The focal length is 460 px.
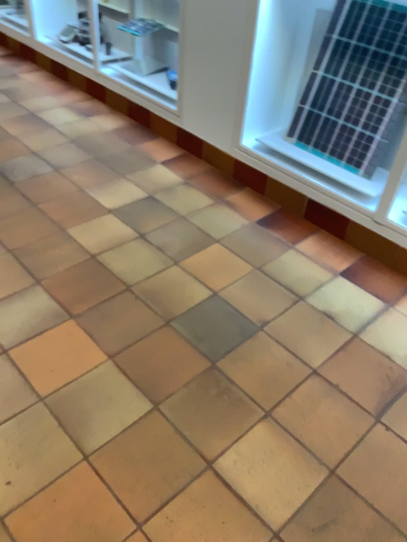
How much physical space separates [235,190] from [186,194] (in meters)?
0.28

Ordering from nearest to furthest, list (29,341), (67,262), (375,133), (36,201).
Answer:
(29,341)
(67,262)
(375,133)
(36,201)

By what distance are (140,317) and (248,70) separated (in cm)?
133

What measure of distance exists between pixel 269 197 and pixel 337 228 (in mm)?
407

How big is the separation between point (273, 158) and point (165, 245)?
0.76m

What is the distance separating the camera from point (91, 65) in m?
3.29

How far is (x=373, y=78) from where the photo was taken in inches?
81.4

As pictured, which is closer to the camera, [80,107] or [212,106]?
[212,106]

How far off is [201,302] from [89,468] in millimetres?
745

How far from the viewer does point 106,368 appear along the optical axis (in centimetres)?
154

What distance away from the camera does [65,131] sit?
9.41 ft

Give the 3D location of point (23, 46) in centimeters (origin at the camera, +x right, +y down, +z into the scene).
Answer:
(-155, -190, 395)

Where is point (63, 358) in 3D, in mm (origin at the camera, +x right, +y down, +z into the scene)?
(-473, 315, 1552)

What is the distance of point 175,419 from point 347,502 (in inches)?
21.0

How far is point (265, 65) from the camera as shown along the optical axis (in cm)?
236

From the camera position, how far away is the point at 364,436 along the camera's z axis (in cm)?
141

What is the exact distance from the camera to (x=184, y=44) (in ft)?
8.04

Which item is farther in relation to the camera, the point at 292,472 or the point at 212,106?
the point at 212,106

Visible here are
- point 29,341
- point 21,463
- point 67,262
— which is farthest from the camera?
point 67,262

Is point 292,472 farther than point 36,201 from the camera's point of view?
No

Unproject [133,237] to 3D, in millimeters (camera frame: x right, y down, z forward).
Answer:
(-317, -129, 2094)

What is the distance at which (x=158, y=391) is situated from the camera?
1.48m

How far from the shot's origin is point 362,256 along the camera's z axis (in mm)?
2117
